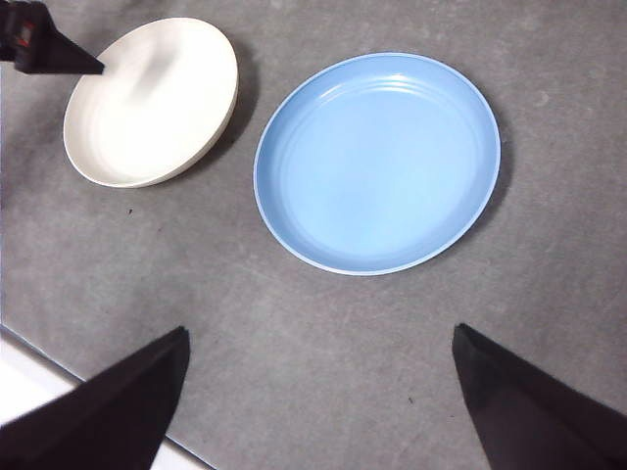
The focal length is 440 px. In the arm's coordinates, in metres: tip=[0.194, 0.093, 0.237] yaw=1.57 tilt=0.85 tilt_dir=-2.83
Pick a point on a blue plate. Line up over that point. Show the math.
Blue plate: at (377, 159)
Going straight down, the gripper lands at: (419, 397)
Offset right in the image ~ -0.017 m
Offset up in the image ~ 0.191 m
Image right, in the arm's axes = (cos(yaw), sin(yaw)) = (cos(1.57), sin(1.57)) = (0.001, 1.000)
Image up, in the arm's axes = (-sin(yaw), cos(yaw)) = (-1.000, 0.001)
Move = offset right * image right + offset up * image up = -0.017 * (0.001, 1.000) + 0.191 * (-1.000, 0.001) = (-0.191, -0.017) m
Goal = tip + move = (0.194, 0.093) + (-0.191, -0.017) = (0.003, 0.076) m
Distance to move = sqrt((-0.191)**2 + (-0.017)**2) = 0.192 m
Lined up already (within 0.02 m)? 0.192 >= 0.02, so no
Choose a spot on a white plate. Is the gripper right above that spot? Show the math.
White plate: at (142, 119)
Going straight down, the gripper lands at: (419, 397)
Offset right in the image ~ -0.261 m
Offset up in the image ~ 0.276 m
Image right, in the arm's axes = (cos(yaw), sin(yaw)) = (cos(1.57), sin(1.57)) = (0.001, 1.000)
Image up, in the arm's axes = (-sin(yaw), cos(yaw)) = (-1.000, 0.001)
Move = offset right * image right + offset up * image up = -0.261 * (0.001, 1.000) + 0.276 * (-1.000, 0.001) = (-0.276, -0.261) m
Goal = tip + move = (0.194, 0.093) + (-0.276, -0.261) = (-0.082, -0.168) m
Distance to move = sqrt((-0.276)**2 + (-0.261)**2) = 0.380 m
Lined up (within 0.02 m)? 0.380 >= 0.02, so no
